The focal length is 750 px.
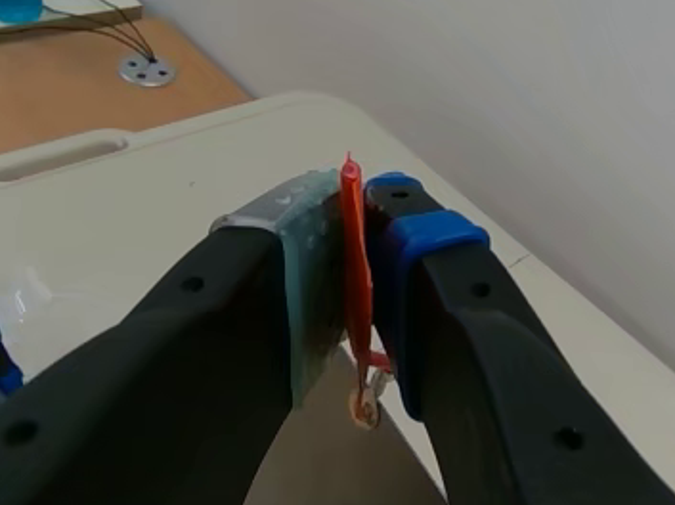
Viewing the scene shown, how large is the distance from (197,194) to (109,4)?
0.660 meters

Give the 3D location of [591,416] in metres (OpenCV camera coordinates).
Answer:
(0.023, 0.015, 0.068)

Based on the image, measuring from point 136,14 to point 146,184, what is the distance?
2.132 feet

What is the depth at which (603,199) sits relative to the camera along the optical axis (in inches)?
28.07

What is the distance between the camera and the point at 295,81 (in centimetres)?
98.8

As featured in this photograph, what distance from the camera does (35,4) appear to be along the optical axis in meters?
1.054

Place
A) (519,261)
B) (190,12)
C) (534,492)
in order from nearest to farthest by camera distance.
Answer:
1. (534,492)
2. (519,261)
3. (190,12)

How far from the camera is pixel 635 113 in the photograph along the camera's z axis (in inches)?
25.63

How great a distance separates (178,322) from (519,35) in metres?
0.692

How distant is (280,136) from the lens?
669 mm

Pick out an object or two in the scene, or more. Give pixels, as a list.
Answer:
- thin orange handle (352, 272)

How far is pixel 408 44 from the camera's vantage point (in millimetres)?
821

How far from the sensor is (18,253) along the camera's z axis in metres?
0.521

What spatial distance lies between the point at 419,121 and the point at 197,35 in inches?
16.70

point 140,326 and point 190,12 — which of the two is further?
point 190,12

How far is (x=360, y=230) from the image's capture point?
0.119 meters

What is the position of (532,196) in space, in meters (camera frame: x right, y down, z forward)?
(0.206, -0.060, 0.775)

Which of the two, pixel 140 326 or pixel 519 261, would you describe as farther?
pixel 519 261
